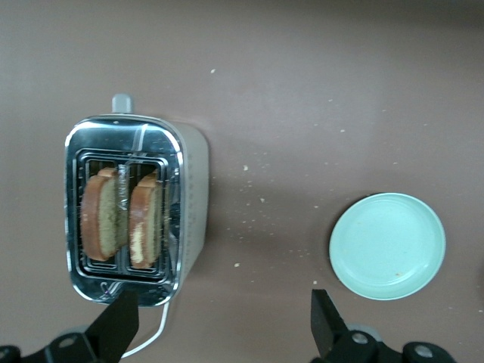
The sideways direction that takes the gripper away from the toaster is right.
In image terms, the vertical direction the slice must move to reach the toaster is up.
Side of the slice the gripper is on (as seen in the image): right
